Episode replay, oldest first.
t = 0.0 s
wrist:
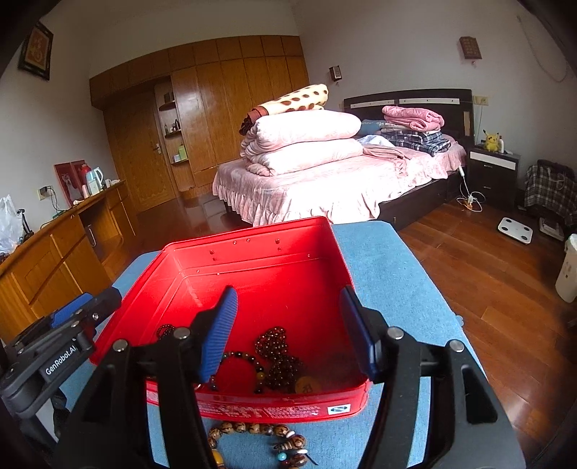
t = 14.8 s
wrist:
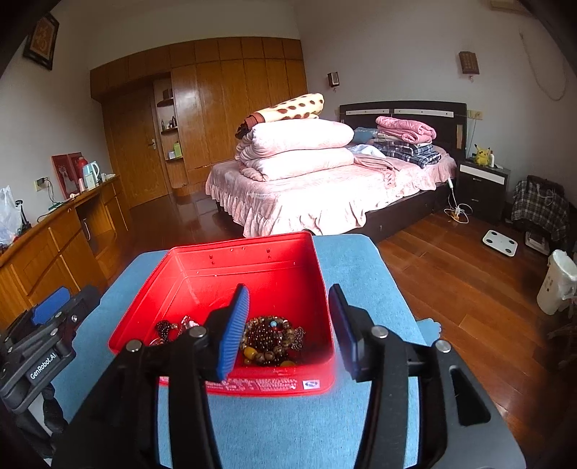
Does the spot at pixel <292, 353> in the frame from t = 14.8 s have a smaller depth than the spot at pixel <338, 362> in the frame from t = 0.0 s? nope
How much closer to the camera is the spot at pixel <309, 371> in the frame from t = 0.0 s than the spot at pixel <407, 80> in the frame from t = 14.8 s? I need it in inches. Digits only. 63.7
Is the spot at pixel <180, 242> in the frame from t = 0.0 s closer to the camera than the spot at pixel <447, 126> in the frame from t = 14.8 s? yep
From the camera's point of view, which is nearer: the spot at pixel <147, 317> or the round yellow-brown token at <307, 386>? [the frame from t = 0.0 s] round yellow-brown token at <307, 386>
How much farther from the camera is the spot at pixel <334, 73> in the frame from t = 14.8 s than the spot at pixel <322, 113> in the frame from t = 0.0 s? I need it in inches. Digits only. 61.3
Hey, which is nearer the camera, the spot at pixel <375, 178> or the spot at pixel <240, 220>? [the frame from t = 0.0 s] spot at pixel <375, 178>
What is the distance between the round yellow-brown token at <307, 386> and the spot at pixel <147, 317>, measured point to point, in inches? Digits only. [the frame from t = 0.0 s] 8.2
